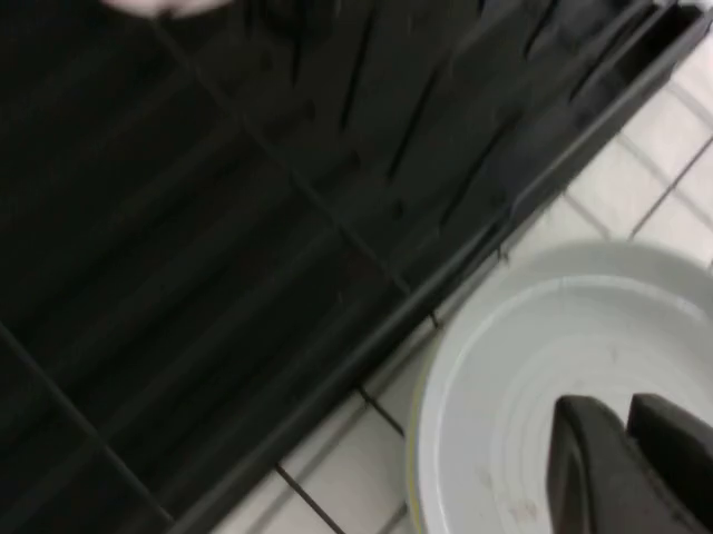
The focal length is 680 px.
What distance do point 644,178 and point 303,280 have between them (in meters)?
0.23

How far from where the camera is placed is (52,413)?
1.009 feet

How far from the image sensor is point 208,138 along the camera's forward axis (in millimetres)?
365

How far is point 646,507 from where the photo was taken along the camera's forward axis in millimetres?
76

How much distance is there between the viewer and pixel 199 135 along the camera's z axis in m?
0.36

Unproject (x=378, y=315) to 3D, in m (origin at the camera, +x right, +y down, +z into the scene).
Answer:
(0.010, 0.022, 0.350)

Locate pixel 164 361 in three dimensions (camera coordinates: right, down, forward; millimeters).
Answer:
(-93, 42, 324)

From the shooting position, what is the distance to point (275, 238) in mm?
352

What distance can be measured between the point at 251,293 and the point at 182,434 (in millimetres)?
75

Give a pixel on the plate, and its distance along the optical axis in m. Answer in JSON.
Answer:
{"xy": [501, 368], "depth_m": 0.343}

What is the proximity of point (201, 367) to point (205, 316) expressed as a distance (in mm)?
26

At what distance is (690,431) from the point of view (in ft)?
0.32

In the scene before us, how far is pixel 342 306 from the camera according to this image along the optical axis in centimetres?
35.0

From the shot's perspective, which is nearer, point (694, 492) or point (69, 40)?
point (694, 492)

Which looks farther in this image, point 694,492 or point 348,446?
point 348,446

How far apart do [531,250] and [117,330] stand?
23.0cm

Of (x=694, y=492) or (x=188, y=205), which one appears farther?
(x=188, y=205)

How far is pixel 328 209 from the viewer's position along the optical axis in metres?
0.36
